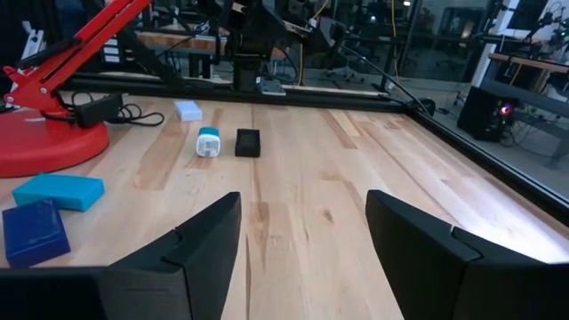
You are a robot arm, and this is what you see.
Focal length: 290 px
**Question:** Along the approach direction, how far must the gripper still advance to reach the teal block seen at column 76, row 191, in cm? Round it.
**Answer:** 14 centimeters

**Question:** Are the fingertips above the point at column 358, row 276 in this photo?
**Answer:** Yes

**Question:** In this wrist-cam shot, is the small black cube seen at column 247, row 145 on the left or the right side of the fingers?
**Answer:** Left

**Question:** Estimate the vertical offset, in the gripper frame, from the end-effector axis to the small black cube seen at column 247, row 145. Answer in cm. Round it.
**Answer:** 7 centimeters down

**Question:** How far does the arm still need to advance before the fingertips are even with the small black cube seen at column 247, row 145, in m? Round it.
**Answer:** 0.28 meters

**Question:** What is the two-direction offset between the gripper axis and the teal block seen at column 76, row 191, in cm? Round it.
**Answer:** 20 centimeters to the left, 7 centimeters down

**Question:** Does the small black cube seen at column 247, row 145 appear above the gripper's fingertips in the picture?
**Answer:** Yes

